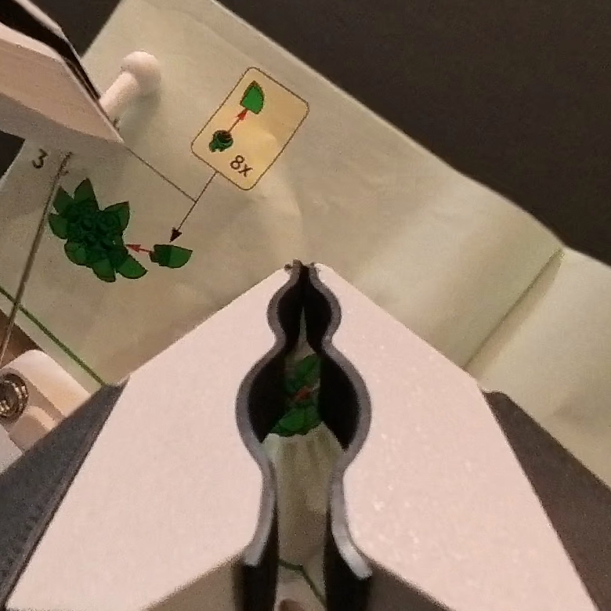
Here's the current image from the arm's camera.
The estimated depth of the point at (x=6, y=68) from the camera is 5 in.
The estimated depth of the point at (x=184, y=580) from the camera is 3 in.
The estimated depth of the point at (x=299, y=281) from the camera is 5 in.
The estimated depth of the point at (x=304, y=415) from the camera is 6 in.
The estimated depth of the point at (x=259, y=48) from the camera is 6 in.
